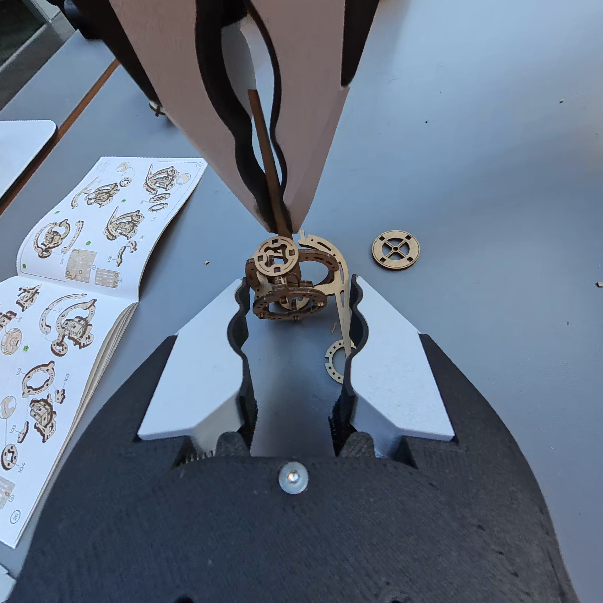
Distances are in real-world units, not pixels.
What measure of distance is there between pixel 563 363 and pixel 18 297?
374mm

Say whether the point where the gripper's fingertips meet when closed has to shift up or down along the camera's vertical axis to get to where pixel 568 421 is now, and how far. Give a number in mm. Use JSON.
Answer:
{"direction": "down", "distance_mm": 71}

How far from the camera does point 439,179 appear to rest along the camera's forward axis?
184 mm

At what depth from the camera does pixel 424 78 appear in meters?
0.228

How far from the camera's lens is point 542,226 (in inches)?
6.16

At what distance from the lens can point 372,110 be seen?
0.226 metres

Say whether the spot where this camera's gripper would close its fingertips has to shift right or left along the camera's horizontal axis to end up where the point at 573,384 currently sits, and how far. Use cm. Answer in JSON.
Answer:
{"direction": "right", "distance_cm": 13.4}

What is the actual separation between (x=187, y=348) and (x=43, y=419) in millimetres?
168

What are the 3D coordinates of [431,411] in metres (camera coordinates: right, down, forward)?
(0.034, 0.029, 0.066)

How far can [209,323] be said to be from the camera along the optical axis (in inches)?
3.85

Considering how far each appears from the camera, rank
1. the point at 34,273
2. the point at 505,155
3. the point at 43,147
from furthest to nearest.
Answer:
1. the point at 43,147
2. the point at 34,273
3. the point at 505,155

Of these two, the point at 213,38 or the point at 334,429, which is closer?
the point at 213,38

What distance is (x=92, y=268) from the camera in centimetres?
20.6

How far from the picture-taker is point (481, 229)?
0.537 ft

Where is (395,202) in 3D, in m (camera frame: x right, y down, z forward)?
(0.069, -0.072, 0.184)

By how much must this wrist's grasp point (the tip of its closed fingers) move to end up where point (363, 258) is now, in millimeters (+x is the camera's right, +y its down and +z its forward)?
(43, -15, 19)

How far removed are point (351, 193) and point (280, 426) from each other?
16.9 centimetres

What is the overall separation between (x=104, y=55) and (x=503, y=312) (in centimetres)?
61.2

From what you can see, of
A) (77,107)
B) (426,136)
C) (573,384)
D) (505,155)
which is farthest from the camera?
(77,107)

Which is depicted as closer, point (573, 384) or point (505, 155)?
point (573, 384)

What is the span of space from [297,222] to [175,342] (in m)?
0.075

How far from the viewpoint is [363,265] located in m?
0.170

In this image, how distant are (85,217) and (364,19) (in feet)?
0.892

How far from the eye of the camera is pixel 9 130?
0.338 meters

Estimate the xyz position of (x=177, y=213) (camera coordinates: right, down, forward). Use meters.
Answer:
(-0.109, -0.077, 0.223)

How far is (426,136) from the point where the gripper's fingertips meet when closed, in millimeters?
162

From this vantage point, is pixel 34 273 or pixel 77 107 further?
pixel 77 107
